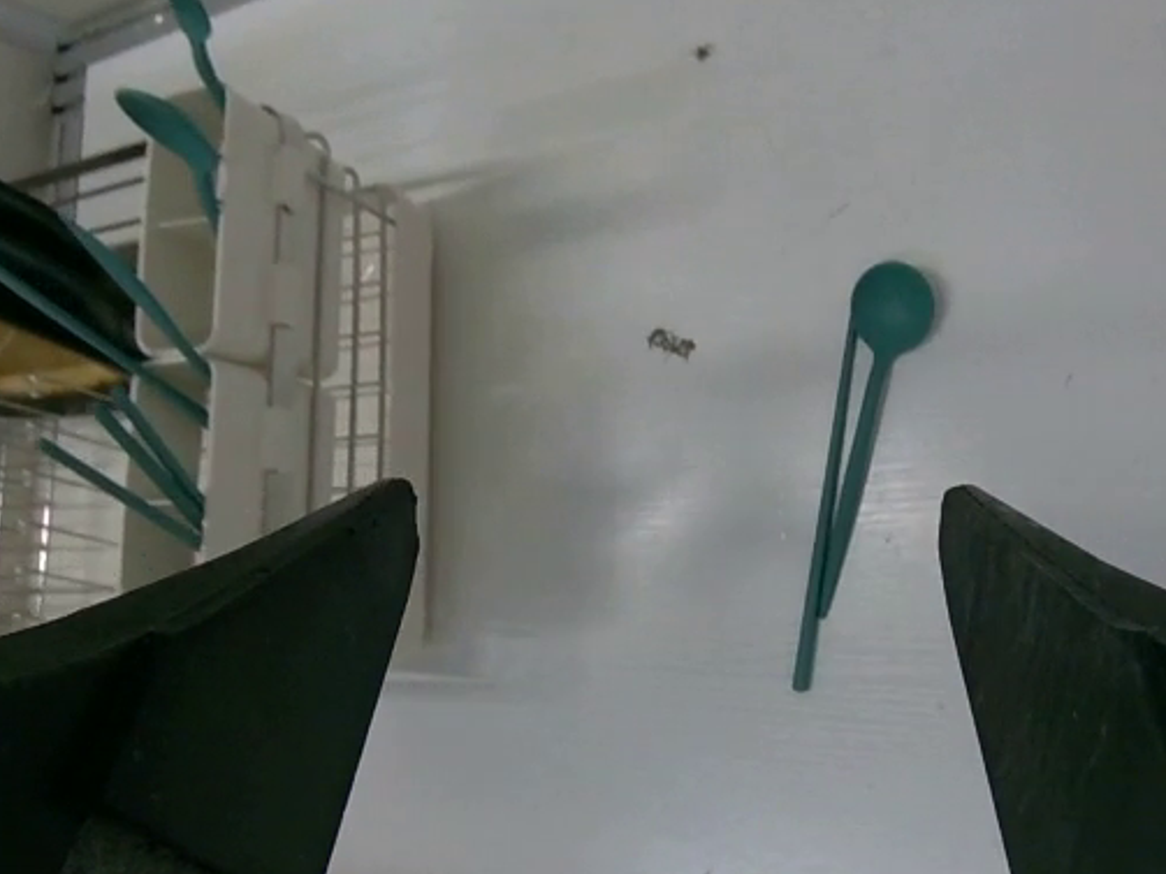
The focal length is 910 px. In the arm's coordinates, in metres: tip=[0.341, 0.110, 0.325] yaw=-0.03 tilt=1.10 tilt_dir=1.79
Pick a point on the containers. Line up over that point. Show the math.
Containers: at (260, 302)
Going straight down, the gripper lands at: (985, 534)
Gap right in the picture ≈ -0.298 m
Gap up in the picture ≈ 0.105 m
Picture right, in the arm's axes = (cos(yaw), sin(yaw)) = (cos(-0.03), sin(-0.03)) = (1.000, -0.030)
Picture up, in the arm's axes = (-sin(yaw), cos(yaw)) = (0.030, 1.000)
Move = gap right × picture right + gap up × picture up = -0.298 × (1.000, -0.030) + 0.105 × (0.030, 1.000) = (-0.295, 0.114) m
Goal = tip + move = (0.341, 0.110) + (-0.295, 0.114) = (0.046, 0.224) m
Distance to move = √((-0.295)² + 0.114²) = 0.316 m
Already lined up (within 0.02 m)? 0.316 ≥ 0.02, so no
